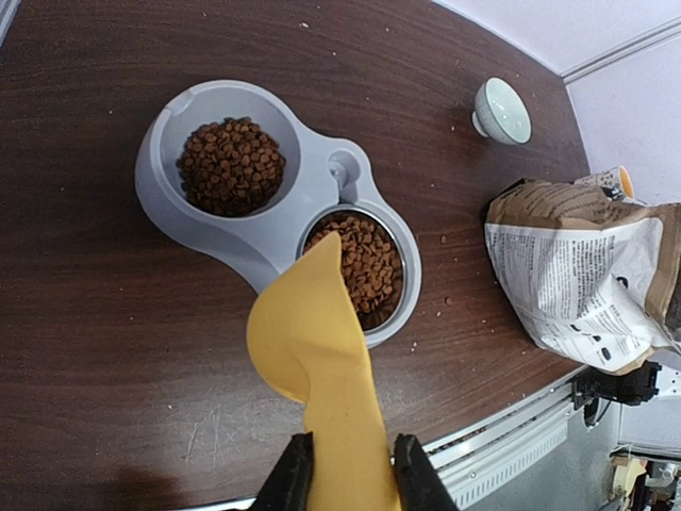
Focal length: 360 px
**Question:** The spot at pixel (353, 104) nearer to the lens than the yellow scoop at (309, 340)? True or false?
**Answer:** false

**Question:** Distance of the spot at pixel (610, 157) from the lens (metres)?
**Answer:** 0.72 m

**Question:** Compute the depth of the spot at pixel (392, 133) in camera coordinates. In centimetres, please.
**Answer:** 42 cm

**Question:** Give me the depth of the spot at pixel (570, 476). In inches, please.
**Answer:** 22 in

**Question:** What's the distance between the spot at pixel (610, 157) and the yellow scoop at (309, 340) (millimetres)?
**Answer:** 955 mm

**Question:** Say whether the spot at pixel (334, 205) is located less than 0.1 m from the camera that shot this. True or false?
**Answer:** false

